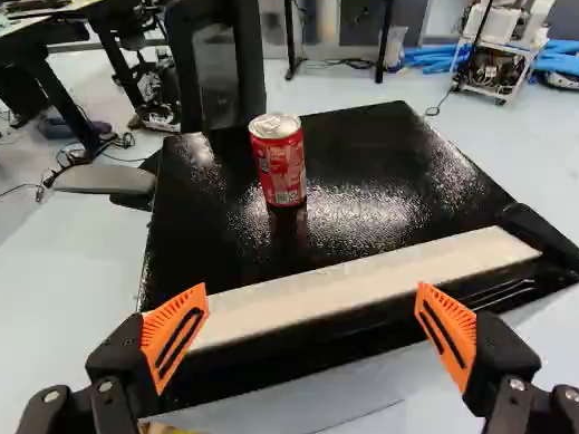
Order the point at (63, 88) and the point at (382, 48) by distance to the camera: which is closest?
point at (63, 88)
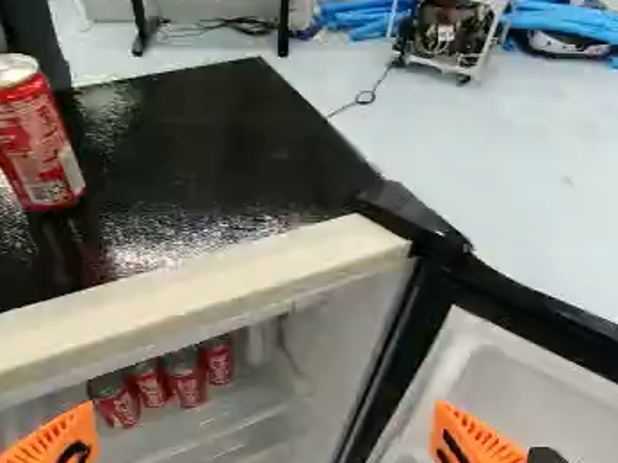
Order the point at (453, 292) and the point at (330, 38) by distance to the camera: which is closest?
point at (453, 292)
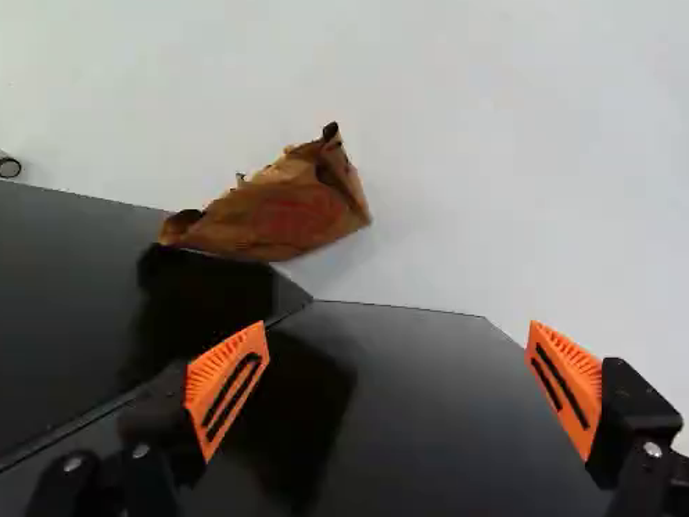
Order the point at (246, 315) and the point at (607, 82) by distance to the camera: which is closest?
point at (246, 315)
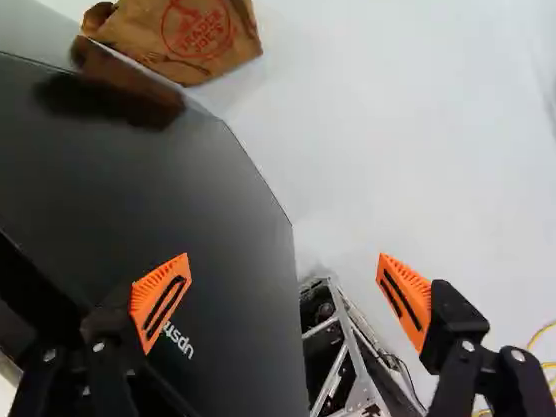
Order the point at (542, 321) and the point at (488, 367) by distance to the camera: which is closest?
point at (488, 367)
